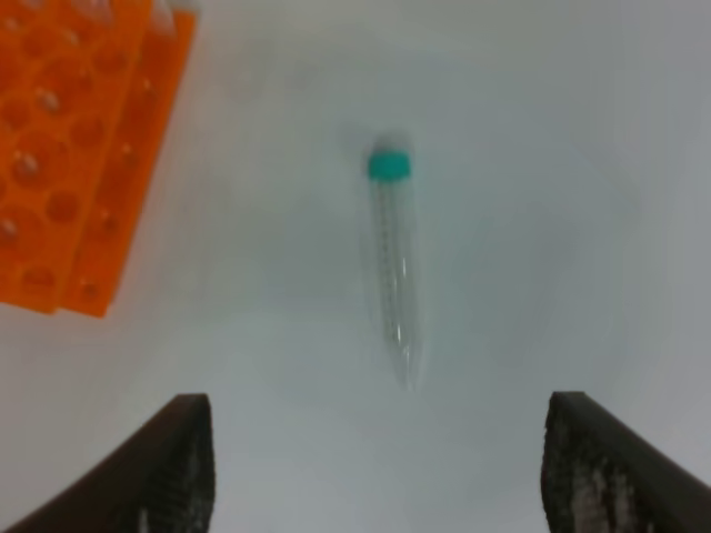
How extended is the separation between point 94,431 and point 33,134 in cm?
14.3

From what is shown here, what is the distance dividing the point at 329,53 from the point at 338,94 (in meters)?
0.023

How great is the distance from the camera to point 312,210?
343mm

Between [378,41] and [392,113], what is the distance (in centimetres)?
4.0

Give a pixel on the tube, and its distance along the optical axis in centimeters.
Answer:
[394, 268], 33.5 centimeters

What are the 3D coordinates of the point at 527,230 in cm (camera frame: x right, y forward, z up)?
(8.3, 33.4, 1.8)

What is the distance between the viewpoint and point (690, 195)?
33.0 cm

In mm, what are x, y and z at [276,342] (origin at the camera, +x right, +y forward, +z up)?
(-40, 333, -37)

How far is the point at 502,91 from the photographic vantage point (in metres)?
0.347

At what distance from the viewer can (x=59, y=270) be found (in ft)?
1.007

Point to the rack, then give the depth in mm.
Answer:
[78,146], 315 mm

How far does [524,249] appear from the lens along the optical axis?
0.332m

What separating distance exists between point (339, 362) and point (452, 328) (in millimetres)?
58

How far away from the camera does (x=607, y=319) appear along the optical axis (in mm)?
323

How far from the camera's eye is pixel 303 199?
13.55 inches

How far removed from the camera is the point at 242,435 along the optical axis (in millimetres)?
327
